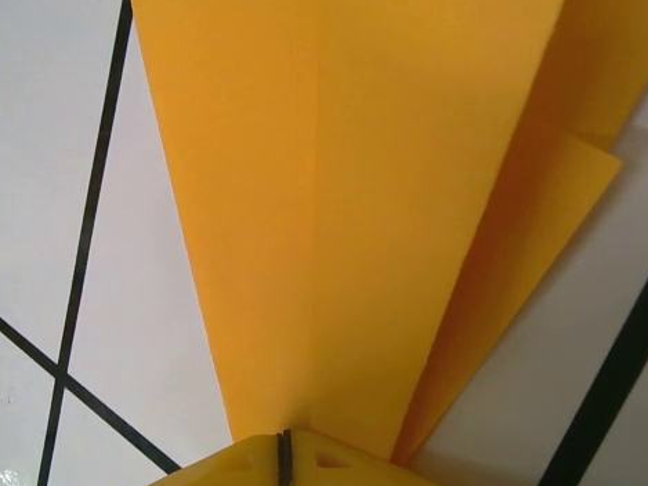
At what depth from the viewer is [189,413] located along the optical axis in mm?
105

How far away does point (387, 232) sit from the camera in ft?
0.244

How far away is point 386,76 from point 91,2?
2.90 inches

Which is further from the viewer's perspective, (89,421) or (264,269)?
(89,421)

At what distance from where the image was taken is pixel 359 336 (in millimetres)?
79

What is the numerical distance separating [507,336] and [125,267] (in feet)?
0.249

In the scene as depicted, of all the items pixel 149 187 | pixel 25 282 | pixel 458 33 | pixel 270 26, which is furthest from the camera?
pixel 25 282

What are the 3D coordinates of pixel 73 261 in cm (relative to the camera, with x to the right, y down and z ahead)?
(-5.7, 0.4, 11.9)

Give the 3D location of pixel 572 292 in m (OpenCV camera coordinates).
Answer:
(0.031, 0.006, 0.071)

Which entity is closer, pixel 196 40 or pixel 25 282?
pixel 196 40

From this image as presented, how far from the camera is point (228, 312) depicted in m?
0.094

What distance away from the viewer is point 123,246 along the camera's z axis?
111 mm

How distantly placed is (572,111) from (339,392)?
4.9 cm

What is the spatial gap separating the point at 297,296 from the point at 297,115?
0.028 m

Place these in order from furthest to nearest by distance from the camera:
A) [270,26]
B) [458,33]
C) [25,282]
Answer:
[25,282] → [270,26] → [458,33]

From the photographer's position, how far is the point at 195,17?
0.094m

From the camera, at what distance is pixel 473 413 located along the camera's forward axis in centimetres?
7.8

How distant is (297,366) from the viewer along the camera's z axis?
87 mm

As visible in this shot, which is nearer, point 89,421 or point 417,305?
point 417,305

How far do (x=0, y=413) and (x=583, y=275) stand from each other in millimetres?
147

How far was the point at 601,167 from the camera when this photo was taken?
0.219 feet

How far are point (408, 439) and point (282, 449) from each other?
0.019 meters

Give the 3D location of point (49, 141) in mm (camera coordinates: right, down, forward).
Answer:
(-63, -23, 120)
